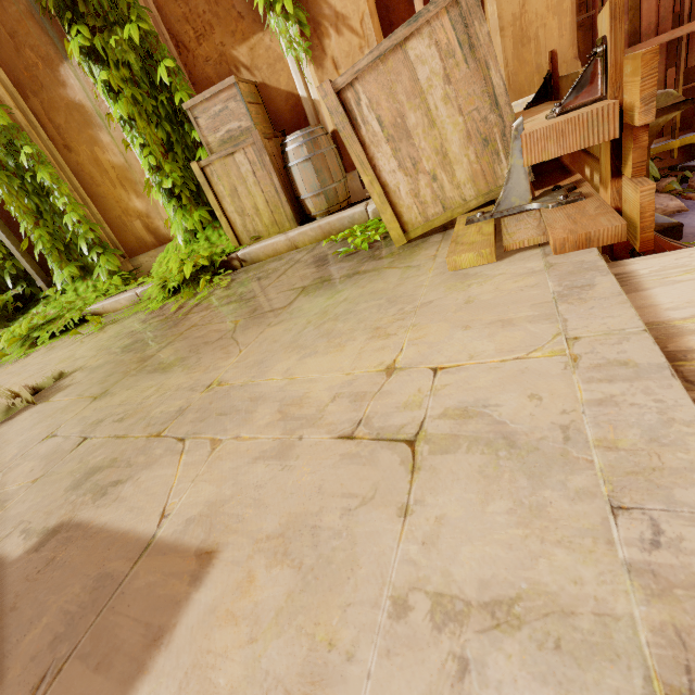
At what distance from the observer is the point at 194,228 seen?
4.31 meters

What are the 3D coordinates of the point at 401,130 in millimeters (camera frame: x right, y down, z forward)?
(303, -1221, 1958)

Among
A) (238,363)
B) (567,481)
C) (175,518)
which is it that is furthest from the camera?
(238,363)

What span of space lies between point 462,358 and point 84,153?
591 cm

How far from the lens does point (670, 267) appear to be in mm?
1134

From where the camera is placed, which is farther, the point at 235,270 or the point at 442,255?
the point at 235,270

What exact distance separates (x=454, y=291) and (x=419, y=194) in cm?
98

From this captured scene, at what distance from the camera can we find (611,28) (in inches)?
45.4

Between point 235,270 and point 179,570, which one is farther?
point 235,270

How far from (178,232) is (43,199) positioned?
2.12 metres

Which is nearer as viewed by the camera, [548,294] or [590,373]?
[590,373]

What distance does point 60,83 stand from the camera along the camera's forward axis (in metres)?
4.24

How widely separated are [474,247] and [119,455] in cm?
167

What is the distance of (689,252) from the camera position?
1169 millimetres

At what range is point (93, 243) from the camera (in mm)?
5102

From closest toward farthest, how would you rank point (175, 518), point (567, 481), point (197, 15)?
point (567, 481) → point (175, 518) → point (197, 15)

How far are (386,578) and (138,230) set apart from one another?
5.90m

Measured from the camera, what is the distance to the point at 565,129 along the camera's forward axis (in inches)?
47.0

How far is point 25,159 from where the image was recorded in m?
4.35

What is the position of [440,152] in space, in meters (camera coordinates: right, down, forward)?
(0.53, -1.10, 1.97)

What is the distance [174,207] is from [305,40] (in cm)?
236

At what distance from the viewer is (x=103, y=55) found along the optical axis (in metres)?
3.55

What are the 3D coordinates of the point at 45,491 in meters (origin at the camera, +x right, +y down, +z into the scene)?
(-1.08, 0.52, 1.25)
